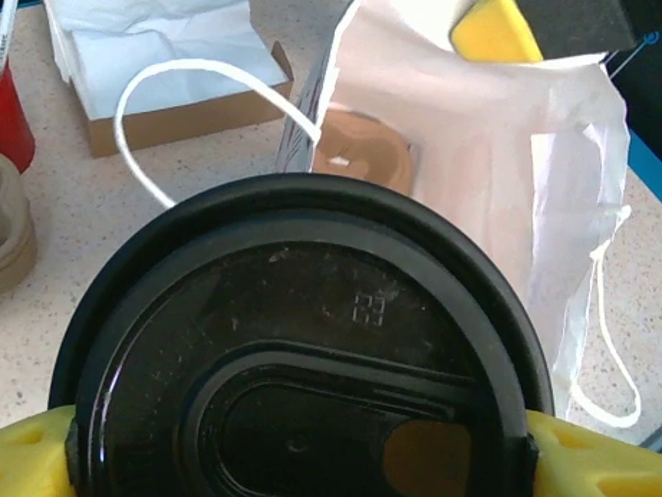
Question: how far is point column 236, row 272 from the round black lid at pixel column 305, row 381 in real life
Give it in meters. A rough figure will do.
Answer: ~0.02 m

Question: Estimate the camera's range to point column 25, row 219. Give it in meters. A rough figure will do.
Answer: ~0.39 m

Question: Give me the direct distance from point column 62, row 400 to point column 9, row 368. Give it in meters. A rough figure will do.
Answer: ~0.40 m

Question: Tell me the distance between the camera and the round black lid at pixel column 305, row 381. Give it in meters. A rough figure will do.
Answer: ~0.09 m

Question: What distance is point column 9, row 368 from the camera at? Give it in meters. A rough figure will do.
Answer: ~0.42 m

